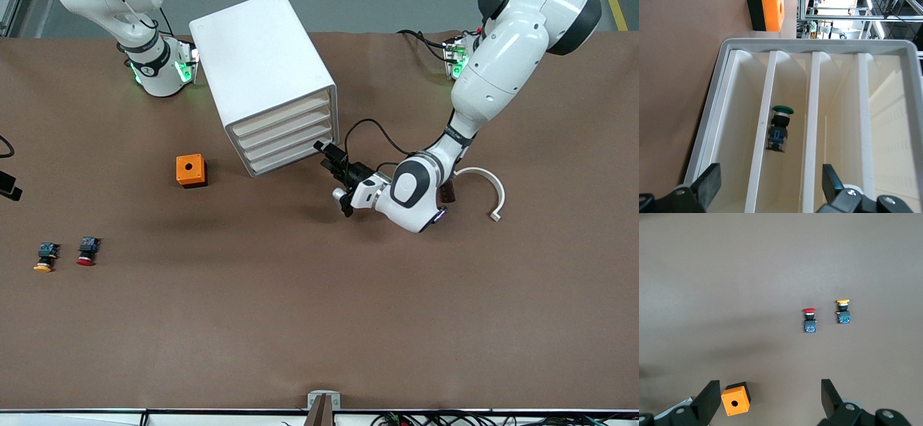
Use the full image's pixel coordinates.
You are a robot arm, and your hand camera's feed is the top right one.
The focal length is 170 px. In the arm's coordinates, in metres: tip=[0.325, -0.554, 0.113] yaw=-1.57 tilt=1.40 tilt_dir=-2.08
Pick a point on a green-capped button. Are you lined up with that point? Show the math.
Green-capped button: pixel (780, 129)
Where the gripper would land if lowered straight down: (661, 155)
Error right in the picture ≈ 0.121 m
Error up in the picture ≈ -0.048 m, after correcting for the viewing angle (in raw pixels, the point is above the landing spot)
Picture right, in the arm's axes = (cos(yaw), sin(yaw)) = (cos(-1.57), sin(-1.57)) = (0.001, -1.000)
Picture up, in the arm's axes = (-sin(yaw), cos(yaw)) = (1.000, 0.001)
Move = error right * picture right + error up * picture up = 0.121 * (0.001, -1.000) + (-0.048) * (1.000, 0.001) = (-0.048, -0.121) m
Target = tip + move = (0.325, -0.554) + (-0.048, -0.121) = (0.277, -0.675) m
Distance to move = sqrt((-0.048)^2 + (-0.121)^2) = 0.130 m
Lined up (within 0.02 m)? 0.130 >= 0.02, so no
